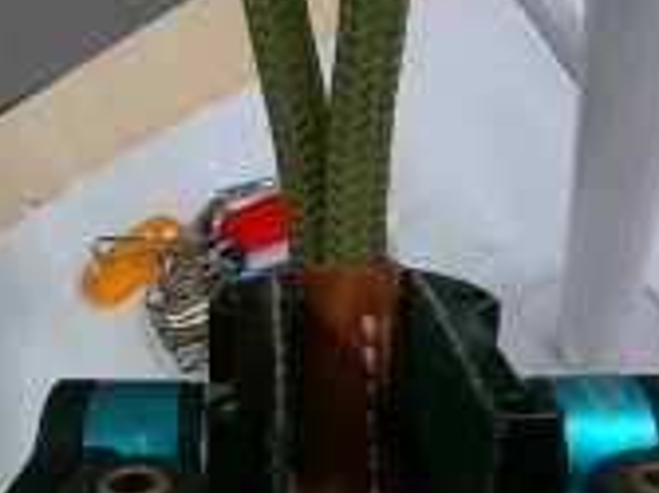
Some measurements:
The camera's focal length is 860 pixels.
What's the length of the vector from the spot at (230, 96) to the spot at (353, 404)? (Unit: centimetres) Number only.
30.6

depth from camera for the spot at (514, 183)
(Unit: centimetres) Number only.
32.7

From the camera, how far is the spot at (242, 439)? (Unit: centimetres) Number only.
7.3

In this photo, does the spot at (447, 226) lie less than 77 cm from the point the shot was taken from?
Yes.

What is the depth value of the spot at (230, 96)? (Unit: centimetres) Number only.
38.1

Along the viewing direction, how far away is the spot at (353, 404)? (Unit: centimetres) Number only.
9.0

